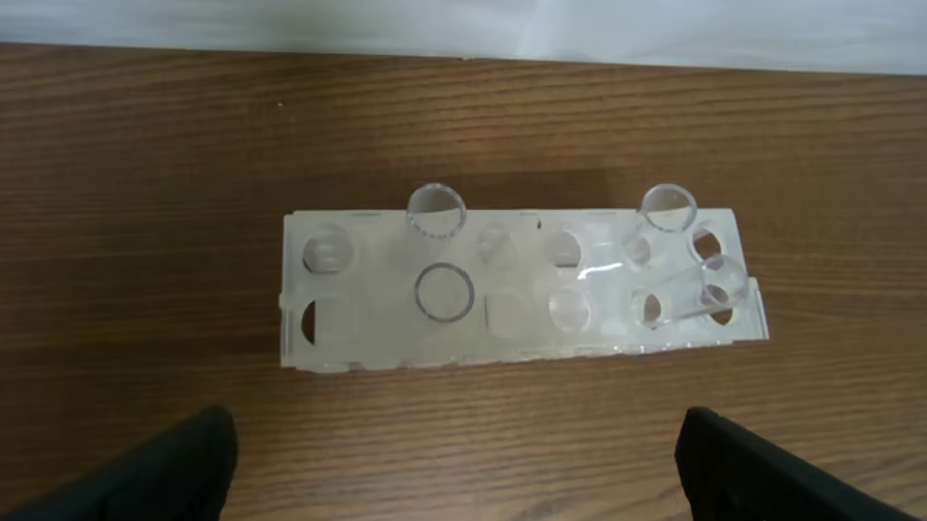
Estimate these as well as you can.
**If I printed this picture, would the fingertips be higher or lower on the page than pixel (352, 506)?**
Higher

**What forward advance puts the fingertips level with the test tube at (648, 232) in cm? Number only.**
10.8

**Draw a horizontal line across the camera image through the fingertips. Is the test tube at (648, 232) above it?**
Yes

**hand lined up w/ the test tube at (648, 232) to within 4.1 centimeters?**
No

